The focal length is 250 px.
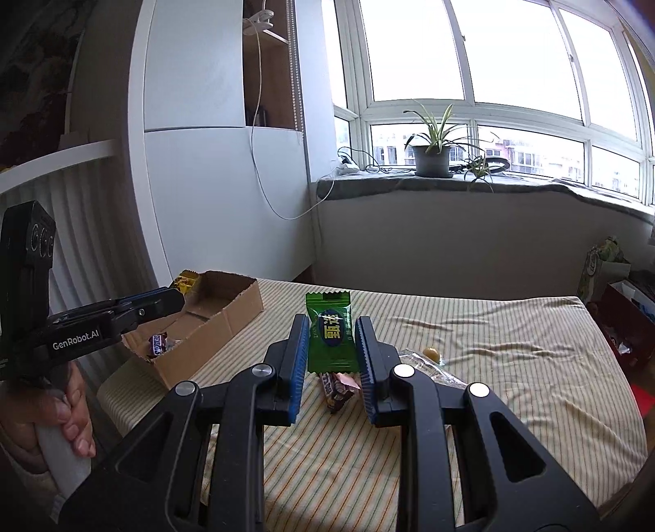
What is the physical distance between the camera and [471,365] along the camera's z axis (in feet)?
0.890

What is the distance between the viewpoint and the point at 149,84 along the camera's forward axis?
0.298 m

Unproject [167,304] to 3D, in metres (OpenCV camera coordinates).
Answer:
(-0.116, 0.033, 0.152)

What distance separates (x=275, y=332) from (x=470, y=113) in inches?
59.67

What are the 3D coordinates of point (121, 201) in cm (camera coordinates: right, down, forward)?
(-42.0, -11.5, 37.2)

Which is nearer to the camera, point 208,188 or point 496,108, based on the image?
point 208,188

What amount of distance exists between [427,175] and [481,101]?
91.5cm

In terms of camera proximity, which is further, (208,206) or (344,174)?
(344,174)

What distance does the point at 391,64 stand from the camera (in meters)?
1.189

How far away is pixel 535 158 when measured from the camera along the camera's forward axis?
105.8 cm

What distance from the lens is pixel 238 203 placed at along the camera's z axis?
59.9 cm

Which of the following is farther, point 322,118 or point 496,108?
point 496,108

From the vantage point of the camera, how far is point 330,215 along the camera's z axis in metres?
0.908

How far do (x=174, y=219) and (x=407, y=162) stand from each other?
4.451 ft

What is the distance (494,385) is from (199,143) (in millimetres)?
670

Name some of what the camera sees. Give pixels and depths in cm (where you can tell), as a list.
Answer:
- clear plastic packet [434,370]
- box [212,327]: 33.0 cm
- green candy packet [330,327]: 11.6 cm
- white cabinet [196,184]: 47.0 cm
- potted plant [431,159]: 75.7 cm

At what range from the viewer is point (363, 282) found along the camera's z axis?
94.4cm

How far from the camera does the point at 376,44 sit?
1.157 metres
